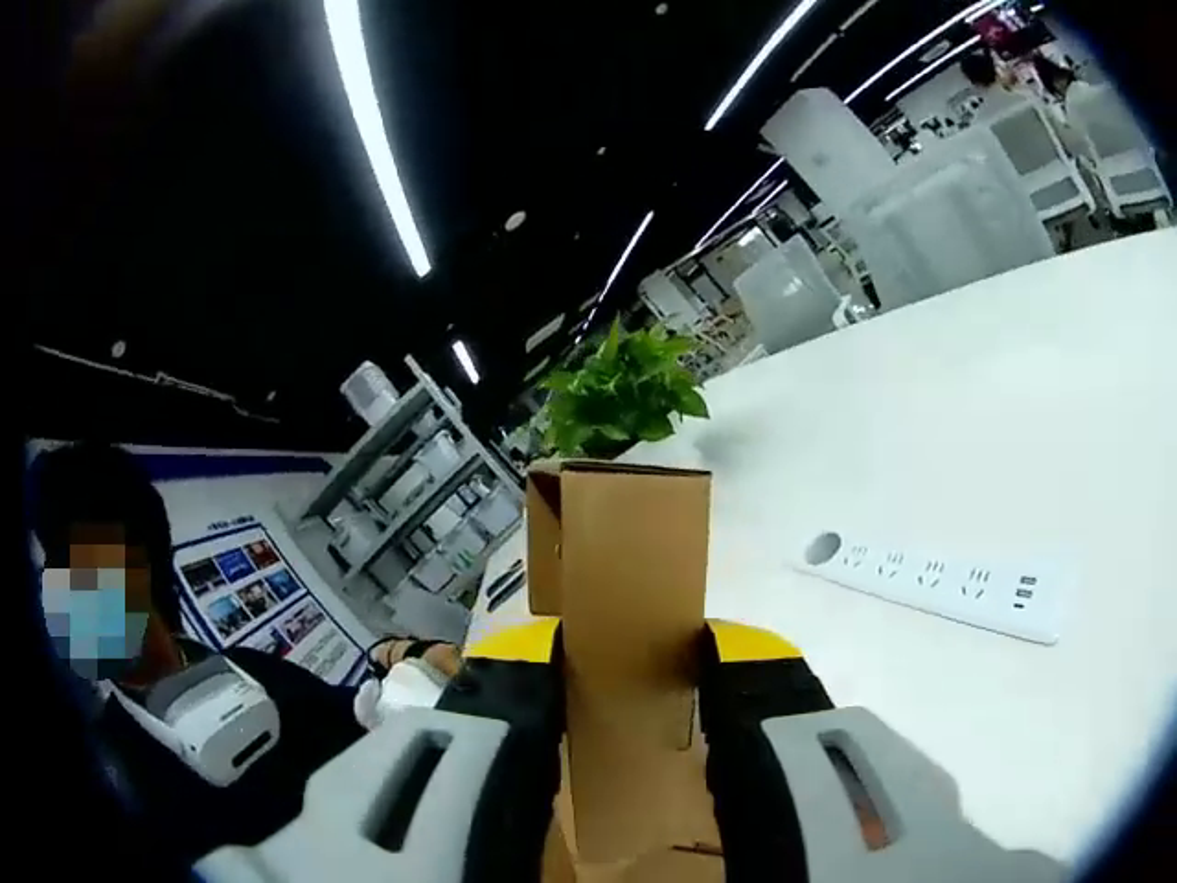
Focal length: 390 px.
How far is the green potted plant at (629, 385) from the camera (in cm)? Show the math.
Actual size ≈ 26.3 cm
Opposite edges: (549, 402), (689, 373)
Size in pixels = √((689 - 549)² + (402 - 373)²) = 143 px
Distance from the camera = focal length × actual size / size in pixels = 390 × 26.3 / 143 = 71.7 cm
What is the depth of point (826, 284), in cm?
130.0
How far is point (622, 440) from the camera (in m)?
0.701
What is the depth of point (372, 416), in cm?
223.5
